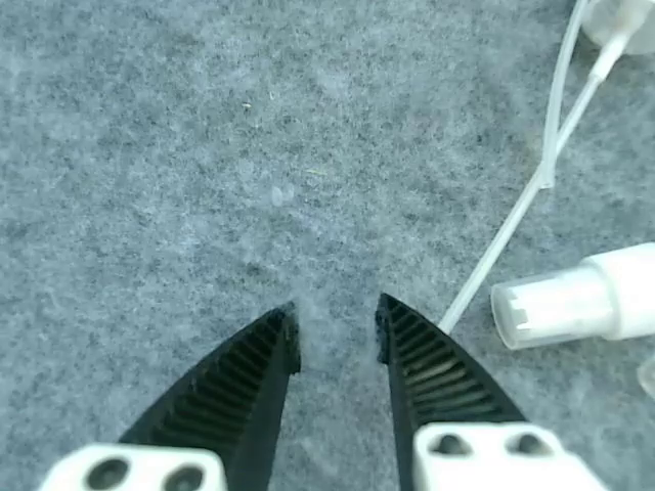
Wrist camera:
Where along the depth axis is point (492, 115), counting from the camera? Tell me briefly.
Looks like 13.2 centimeters.
Where along the depth axis is point (419, 342), counting from the camera? Tell me briefly.
Looks like 11.0 centimeters.
Where along the depth axis is point (639, 24), counting from the camera? Tell me briefly.
Looks like 11.8 centimeters.
Where along the depth axis is point (223, 86), counting from the camera? Tell me briefly.
Looks like 13.7 centimeters.
